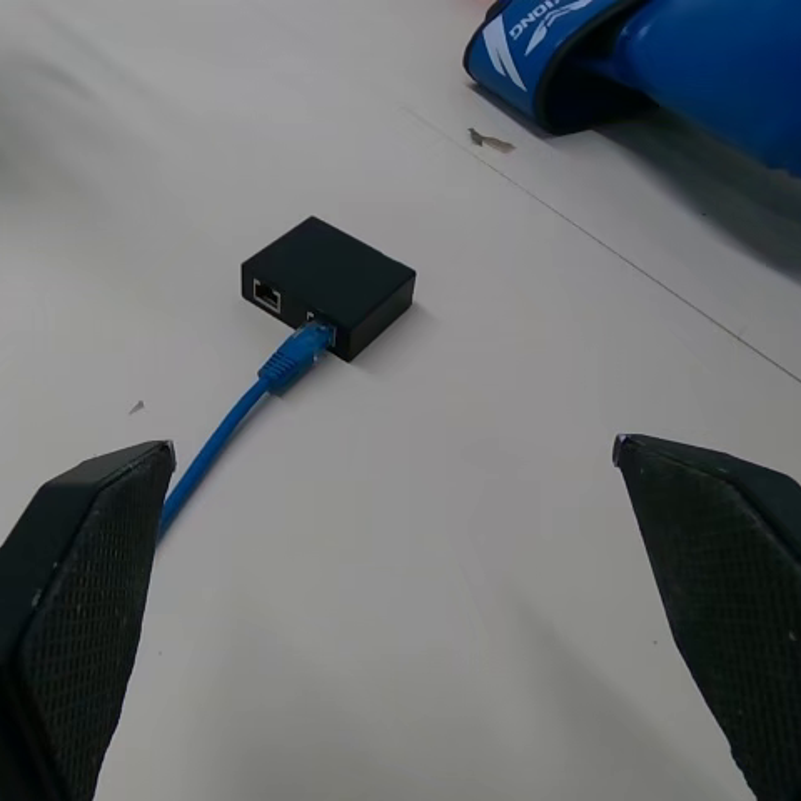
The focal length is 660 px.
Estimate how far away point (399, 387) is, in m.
0.249
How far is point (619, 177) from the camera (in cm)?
36.1
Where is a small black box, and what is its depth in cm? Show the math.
Pixel: (314, 274)
Opposite edges: (268, 246), (391, 323)
Apparent span = sqrt((391 - 268)^2 + (323 - 246)^2) = 145 px
Actual span: about 5.8 cm
Depth = focal length * actual span / apparent span = 660 * 5.8 / 145 = 26.4 cm
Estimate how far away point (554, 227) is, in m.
0.327
